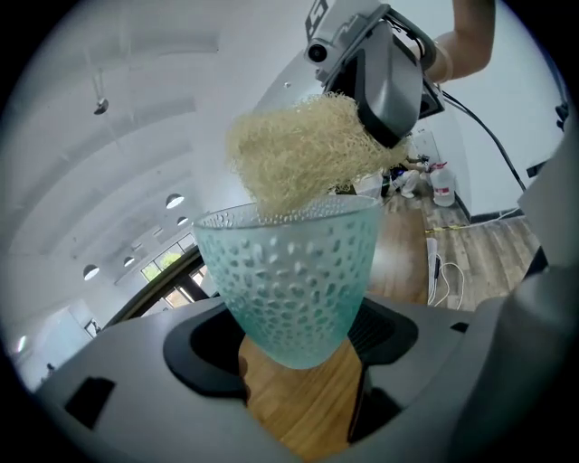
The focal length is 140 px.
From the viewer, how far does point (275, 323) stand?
8.1 cm

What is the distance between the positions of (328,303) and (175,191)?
5.193 m

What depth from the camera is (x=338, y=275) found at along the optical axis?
7.2 centimetres

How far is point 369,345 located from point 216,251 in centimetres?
13.6

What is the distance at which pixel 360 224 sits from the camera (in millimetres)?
68

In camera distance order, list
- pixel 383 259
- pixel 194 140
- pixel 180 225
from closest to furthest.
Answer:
pixel 383 259 → pixel 194 140 → pixel 180 225

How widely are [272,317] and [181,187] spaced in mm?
5145

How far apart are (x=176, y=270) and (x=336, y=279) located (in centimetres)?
61.4

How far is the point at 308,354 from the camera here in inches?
3.83

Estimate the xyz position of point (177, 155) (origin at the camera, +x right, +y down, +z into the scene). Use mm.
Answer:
(-2887, -1859, 2644)

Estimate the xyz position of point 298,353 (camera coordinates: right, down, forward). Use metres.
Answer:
(0.007, 0.110, 0.096)

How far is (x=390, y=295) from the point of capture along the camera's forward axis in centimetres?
23.7

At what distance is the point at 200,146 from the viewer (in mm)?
2589

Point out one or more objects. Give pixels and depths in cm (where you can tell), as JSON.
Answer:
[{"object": "pale yellow loofah scrubber", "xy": [298, 153]}, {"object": "cup", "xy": [290, 270], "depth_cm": 6.6}]

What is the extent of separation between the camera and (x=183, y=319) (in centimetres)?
6.5

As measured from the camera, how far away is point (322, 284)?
0.233 ft

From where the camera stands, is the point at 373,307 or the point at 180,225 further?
the point at 180,225

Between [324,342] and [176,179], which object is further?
[176,179]
